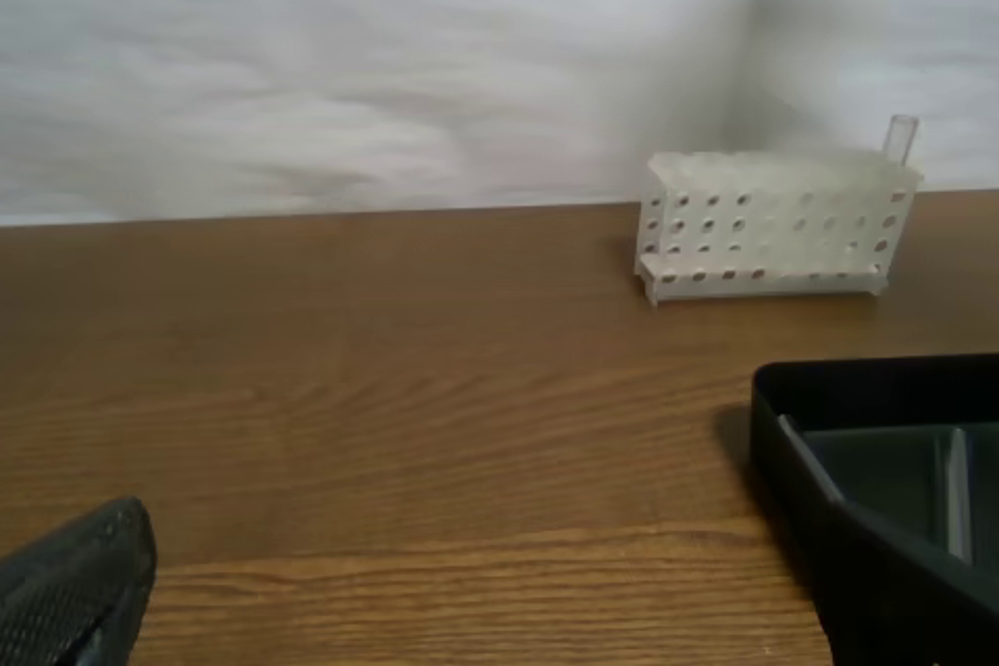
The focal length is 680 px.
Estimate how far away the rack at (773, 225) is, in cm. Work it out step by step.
Real size ≈ 19.1 cm
Edges: (639, 217), (909, 204)
Apparent size = √((909 - 639)² + (217 - 204)²) = 270 px
Distance = focal length × real size / apparent size = 680 × 19.1 / 270 = 48.1 cm
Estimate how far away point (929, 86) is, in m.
0.622
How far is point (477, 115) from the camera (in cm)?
59.6
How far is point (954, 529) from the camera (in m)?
0.309
